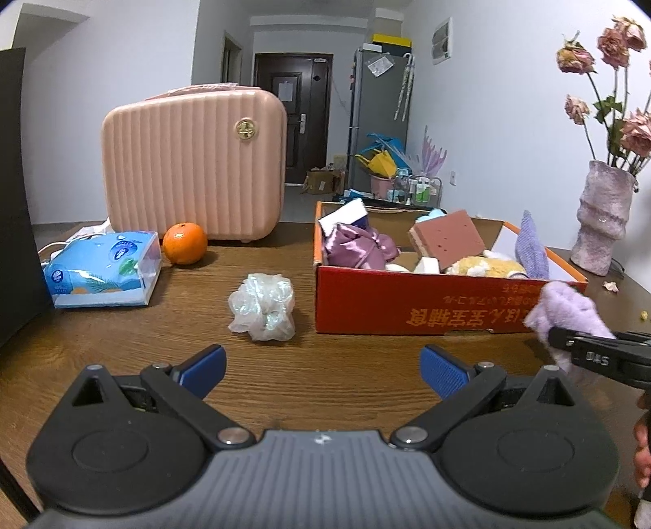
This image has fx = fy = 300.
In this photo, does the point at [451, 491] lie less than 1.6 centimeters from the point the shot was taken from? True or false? false
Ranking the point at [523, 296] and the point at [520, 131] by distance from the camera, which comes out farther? The point at [520, 131] is deeper.
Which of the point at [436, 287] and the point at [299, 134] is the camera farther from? The point at [299, 134] is further.
